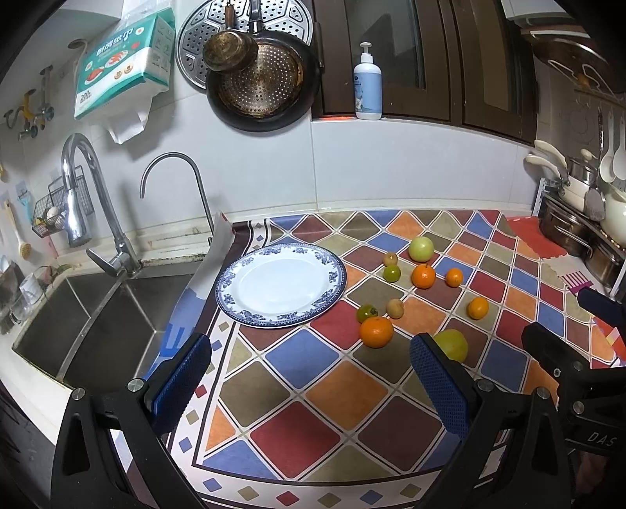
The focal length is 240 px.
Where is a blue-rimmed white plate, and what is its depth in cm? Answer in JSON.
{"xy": [281, 285], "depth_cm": 40.2}
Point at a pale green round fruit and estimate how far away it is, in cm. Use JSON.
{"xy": [420, 248], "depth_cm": 41.0}
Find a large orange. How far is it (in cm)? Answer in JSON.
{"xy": [376, 329], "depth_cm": 27.5}
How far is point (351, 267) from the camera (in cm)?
43.1
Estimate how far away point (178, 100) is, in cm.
37.9
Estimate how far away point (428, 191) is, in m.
0.527
